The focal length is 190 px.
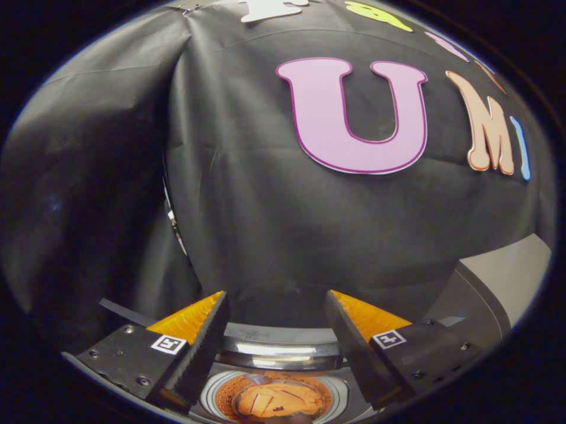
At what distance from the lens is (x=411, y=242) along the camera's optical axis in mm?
282

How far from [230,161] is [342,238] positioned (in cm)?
23.1

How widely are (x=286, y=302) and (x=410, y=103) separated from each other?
1.557ft

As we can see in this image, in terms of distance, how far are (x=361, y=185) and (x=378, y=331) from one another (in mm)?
236

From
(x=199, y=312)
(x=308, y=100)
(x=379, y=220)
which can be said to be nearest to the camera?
(x=199, y=312)

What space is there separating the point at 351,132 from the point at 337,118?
3.1 centimetres

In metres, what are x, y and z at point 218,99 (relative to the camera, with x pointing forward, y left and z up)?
(0.258, 0.106, 0.218)

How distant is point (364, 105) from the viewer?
0.741 ft

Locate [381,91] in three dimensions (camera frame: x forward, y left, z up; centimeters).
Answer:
(20.8, -14.8, 21.1)

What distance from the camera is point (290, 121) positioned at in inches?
9.93

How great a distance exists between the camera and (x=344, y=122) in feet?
0.779

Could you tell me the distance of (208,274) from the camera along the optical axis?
370 millimetres

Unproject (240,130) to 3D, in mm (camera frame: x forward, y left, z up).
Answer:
(267, 64, 144)

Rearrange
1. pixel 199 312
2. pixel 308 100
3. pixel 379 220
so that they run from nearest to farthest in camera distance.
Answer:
pixel 199 312 < pixel 308 100 < pixel 379 220

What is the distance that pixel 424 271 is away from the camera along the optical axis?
296 millimetres

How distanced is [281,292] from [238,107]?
0.388 m

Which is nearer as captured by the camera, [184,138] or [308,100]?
[308,100]

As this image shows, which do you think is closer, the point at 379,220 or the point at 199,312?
the point at 199,312

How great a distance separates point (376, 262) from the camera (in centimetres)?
30.7

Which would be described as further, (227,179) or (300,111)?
(227,179)

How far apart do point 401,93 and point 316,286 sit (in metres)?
0.416

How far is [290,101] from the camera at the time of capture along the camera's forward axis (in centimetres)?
24.0

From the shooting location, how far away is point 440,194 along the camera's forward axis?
243mm
